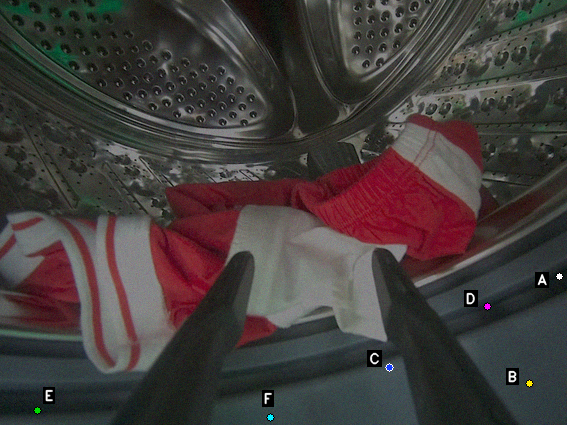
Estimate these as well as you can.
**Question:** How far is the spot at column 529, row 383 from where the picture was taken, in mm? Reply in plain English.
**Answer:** I'd say 110 mm.

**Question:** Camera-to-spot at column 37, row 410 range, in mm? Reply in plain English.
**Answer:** It's about 146 mm away.

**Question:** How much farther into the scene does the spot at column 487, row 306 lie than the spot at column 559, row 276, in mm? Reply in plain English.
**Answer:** About 25 mm further away.

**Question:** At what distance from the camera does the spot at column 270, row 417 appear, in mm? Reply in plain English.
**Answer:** Around 164 mm.

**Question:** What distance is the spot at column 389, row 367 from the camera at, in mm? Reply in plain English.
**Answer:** About 155 mm.

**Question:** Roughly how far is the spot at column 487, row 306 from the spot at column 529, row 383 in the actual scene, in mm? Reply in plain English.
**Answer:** Close to 34 mm.

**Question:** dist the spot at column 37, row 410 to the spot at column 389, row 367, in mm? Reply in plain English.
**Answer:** Somewhere around 171 mm.

